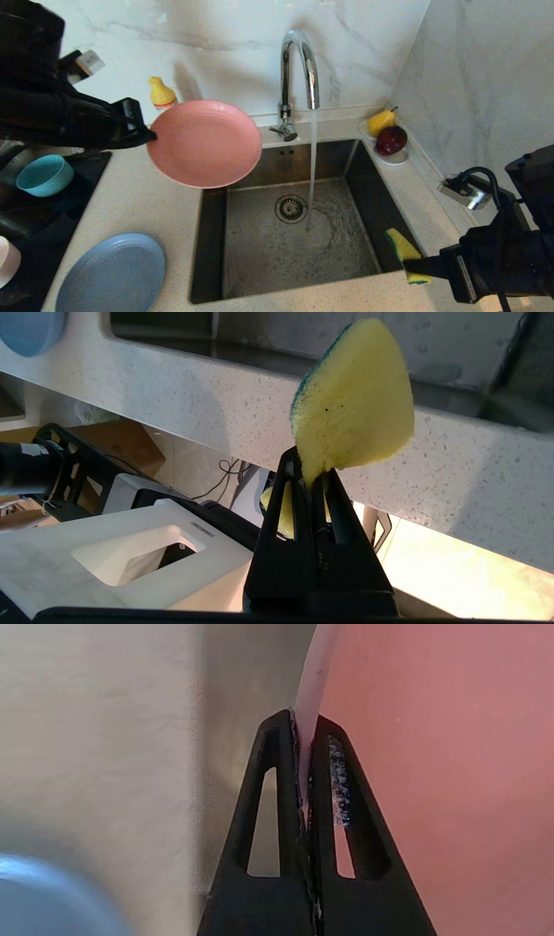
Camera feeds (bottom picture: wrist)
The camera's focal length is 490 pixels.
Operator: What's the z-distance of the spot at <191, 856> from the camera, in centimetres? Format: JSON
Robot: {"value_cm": 35.1}
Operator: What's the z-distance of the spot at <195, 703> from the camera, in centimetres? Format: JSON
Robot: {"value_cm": 33.5}
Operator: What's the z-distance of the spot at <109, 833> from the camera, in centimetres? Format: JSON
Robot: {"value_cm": 32.9}
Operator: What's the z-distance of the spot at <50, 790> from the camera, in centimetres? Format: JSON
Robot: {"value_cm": 31.2}
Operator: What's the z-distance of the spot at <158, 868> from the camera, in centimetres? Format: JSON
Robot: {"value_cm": 34.5}
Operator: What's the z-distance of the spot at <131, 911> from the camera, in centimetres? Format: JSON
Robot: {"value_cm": 34.5}
